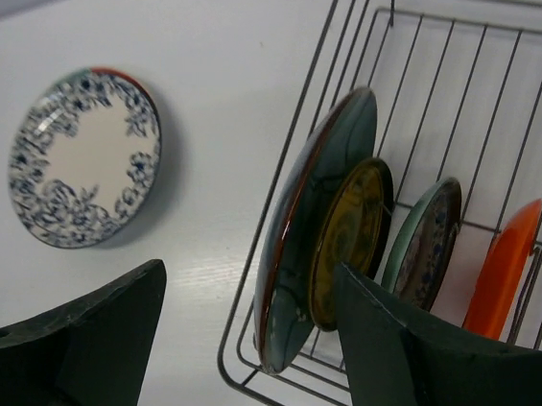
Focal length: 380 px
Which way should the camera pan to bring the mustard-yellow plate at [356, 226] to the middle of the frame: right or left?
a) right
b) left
a)
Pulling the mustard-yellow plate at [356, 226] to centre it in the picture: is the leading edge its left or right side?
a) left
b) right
a)
